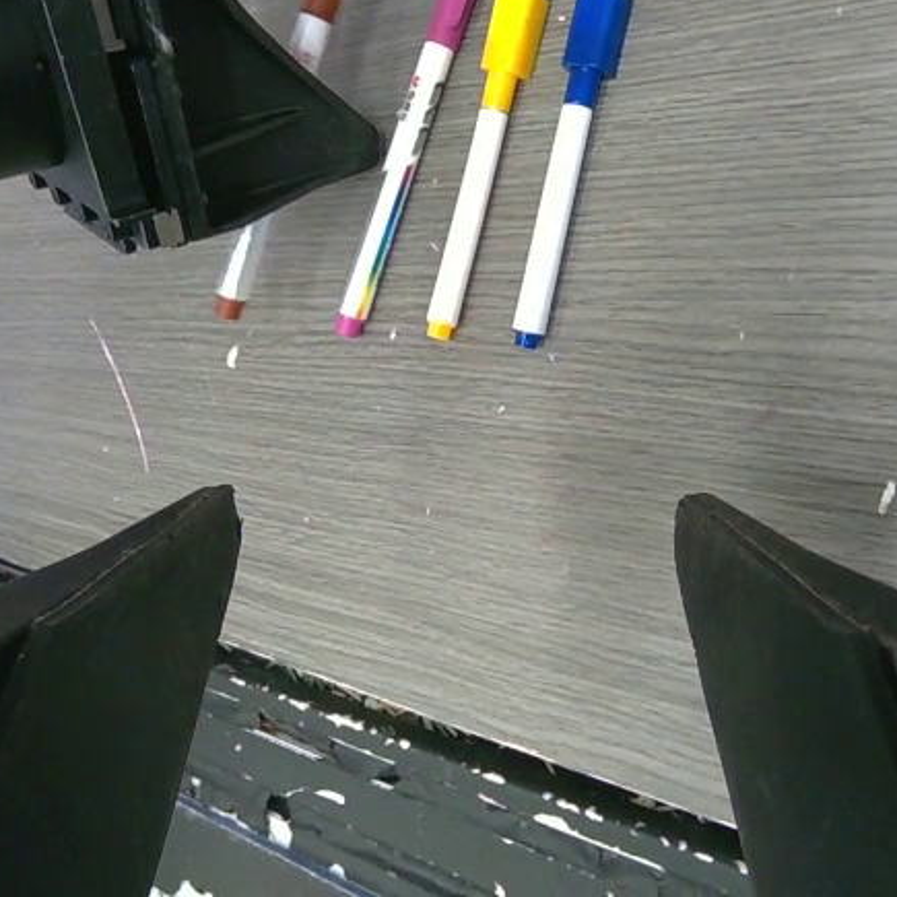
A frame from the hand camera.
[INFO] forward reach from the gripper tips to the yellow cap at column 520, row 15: 15.9 cm
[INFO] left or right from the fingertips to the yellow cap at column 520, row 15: right
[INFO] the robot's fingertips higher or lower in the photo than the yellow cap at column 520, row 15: lower
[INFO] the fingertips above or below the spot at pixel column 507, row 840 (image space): above
